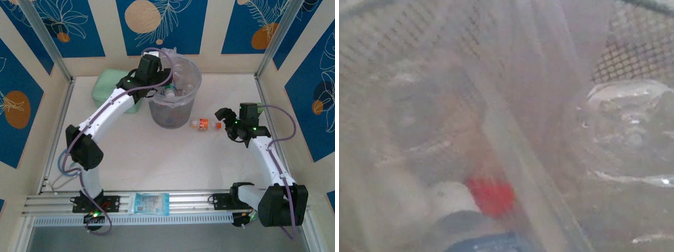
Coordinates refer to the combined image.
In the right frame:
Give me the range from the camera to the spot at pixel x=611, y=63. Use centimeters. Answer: 22.2 centimeters from the camera.
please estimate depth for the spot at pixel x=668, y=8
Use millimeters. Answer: 203 millimeters, roughly.
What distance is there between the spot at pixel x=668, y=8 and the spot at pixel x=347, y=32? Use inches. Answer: Somewhere around 4.8 inches.
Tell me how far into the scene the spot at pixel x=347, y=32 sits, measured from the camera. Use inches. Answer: It's roughly 6.9 inches from the lens.
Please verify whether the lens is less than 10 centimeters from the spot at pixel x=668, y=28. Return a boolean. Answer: false
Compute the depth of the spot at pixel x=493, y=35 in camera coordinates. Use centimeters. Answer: It's 20.2 centimeters away.
